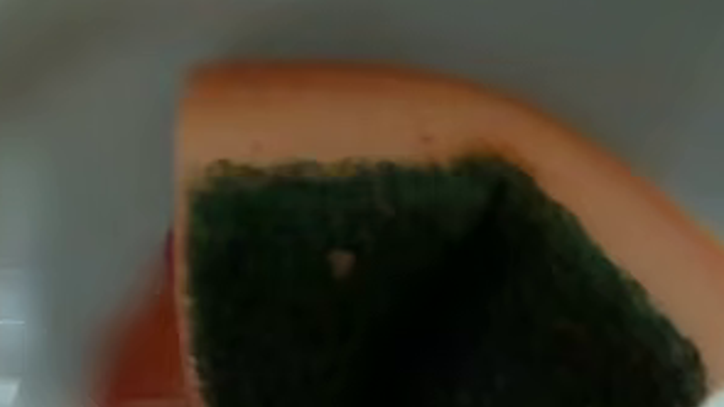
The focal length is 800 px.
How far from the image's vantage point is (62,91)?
0.092 m

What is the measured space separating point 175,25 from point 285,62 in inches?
0.53

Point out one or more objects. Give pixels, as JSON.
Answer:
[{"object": "sponge", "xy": [418, 349]}]

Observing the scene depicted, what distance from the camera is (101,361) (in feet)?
0.319

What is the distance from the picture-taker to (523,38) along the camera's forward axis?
0.317 feet

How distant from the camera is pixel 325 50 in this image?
9.5 cm

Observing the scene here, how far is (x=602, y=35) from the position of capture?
3.82 inches

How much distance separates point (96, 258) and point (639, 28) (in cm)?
7.1

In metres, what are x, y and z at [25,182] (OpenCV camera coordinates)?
(-0.040, -0.002, 0.093)

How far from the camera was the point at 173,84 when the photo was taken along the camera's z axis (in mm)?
93

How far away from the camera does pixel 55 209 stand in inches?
3.71

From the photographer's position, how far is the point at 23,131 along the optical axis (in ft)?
0.302

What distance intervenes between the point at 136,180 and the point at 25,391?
3.1cm

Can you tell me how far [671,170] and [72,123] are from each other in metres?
0.074

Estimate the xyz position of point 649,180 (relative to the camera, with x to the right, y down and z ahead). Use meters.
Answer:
(0.036, -0.003, 0.103)
